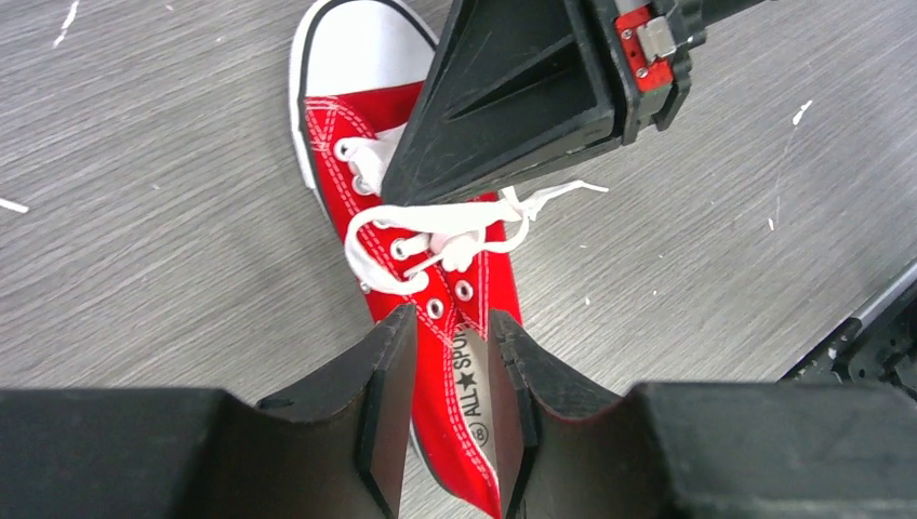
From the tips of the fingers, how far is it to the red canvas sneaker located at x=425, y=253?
That's about 61 millimetres.
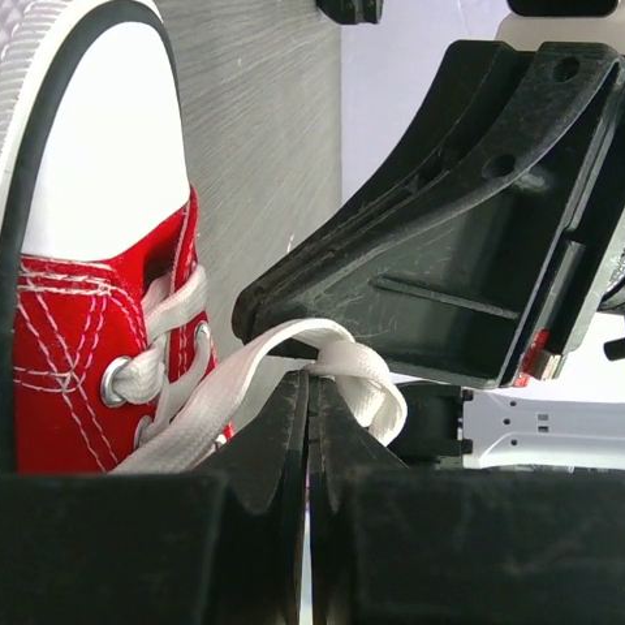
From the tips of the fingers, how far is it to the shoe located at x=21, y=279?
That's about 78 millimetres.
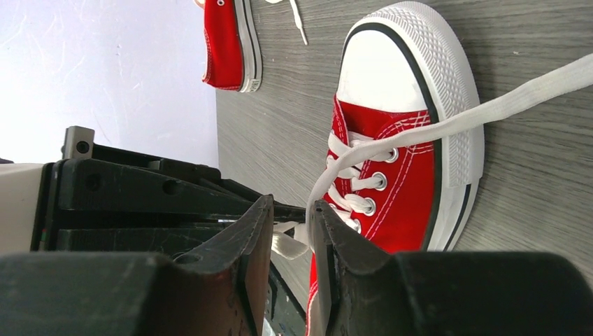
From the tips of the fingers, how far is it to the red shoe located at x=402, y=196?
That's about 56 millimetres.
